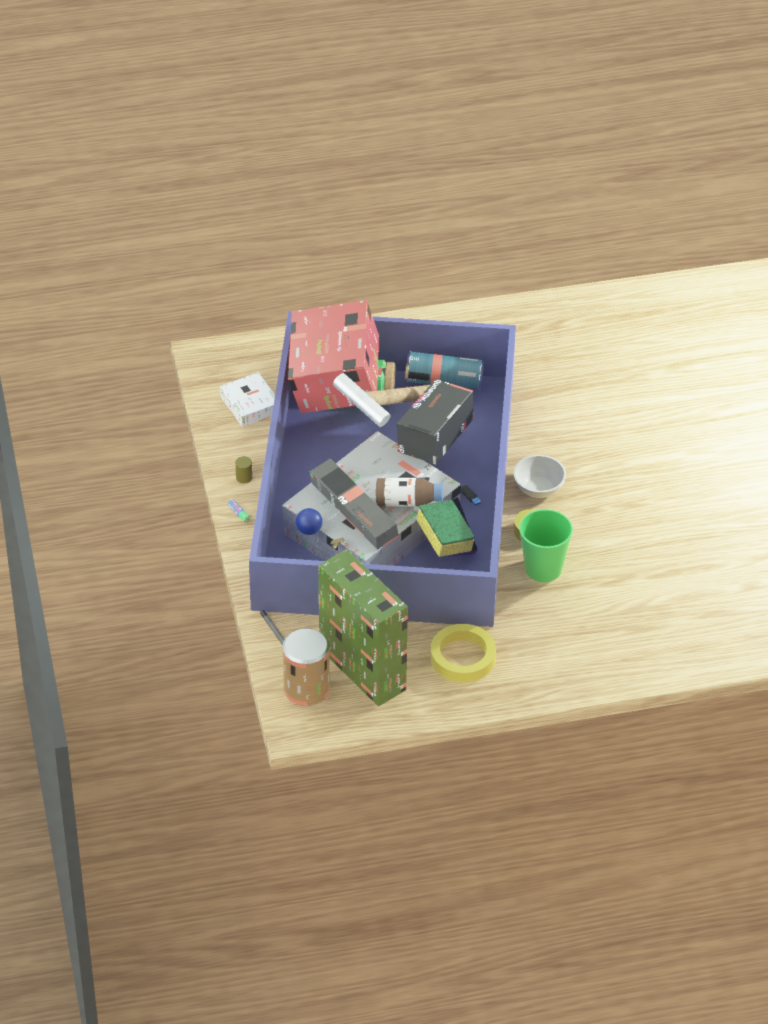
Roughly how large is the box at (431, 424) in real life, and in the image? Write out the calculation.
Actual size ≈ 15.2 cm
Endpoints: (406, 454), (463, 388)
Size in the image = √((463 − 406)² + (454 − 388)²) = 87 px
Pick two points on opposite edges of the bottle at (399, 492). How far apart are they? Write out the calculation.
Actual size ≈ 10.9 cm
Endpoints: (376, 492), (442, 492)
Size in the image = 442 − 376 = 66 px
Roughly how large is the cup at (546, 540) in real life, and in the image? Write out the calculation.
Actual size ≈ 11.9 cm
Endpoints: (546, 509), (546, 581)
Size in the image = 581 − 509 = 72 px
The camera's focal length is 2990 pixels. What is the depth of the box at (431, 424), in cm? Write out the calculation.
Distance from the camera = focal length × actual size / size in the image = 2990 × 15.2 / 87 = 522.4 cm
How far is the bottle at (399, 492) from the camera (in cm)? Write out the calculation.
Distance from the camera = focal length × actual size / size in the image = 2990 × 10.9 / 66 = 493.8 cm
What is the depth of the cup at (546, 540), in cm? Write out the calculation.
Distance from the camera = focal length × actual size / size in the image = 2990 × 11.9 / 72 = 494.2 cm
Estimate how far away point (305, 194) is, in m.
6.994
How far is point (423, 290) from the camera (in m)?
6.765
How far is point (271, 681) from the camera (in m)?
4.814
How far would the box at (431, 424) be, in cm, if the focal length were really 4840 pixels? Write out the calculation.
Distance from the camera = focal length × actual size / size in the image = 4840 × 15.2 / 87 = 845.6 cm
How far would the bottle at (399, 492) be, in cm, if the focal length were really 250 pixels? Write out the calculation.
Distance from the camera = focal length × actual size / size in the image = 250 × 10.9 / 66 = 41.3 cm
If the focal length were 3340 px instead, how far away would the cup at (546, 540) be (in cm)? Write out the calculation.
Distance from the camera = focal length × actual size / size in the image = 3340 × 11.9 / 72 = 552.0 cm
